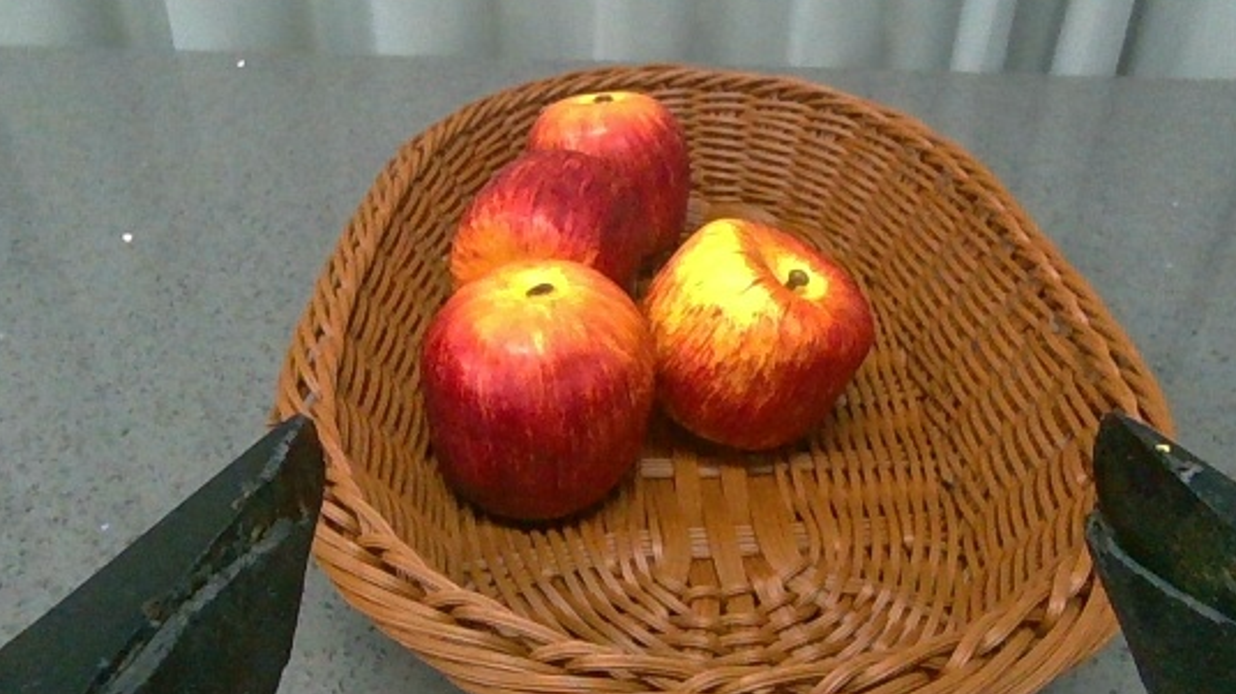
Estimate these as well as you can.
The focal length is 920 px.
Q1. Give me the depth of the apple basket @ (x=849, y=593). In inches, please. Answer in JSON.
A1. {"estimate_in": 9.6}

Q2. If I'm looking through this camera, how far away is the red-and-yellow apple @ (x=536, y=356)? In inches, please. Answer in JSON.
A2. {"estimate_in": 9.4}

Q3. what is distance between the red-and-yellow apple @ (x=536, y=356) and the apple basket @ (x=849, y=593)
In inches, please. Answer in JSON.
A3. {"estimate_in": 4.1}

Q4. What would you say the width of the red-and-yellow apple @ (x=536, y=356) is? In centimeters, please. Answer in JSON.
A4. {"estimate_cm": 6.2}

